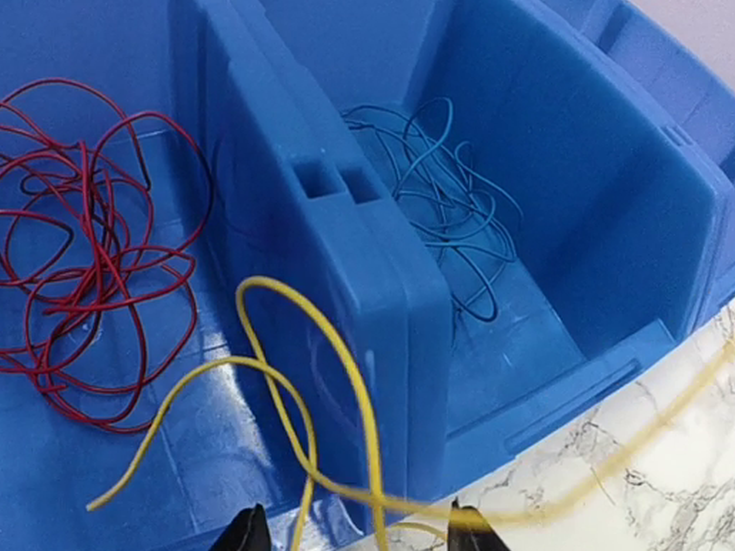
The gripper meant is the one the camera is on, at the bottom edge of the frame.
### Estimate the distance between the fingertips and the blue bin at pixel 651,186.
16.8 centimeters

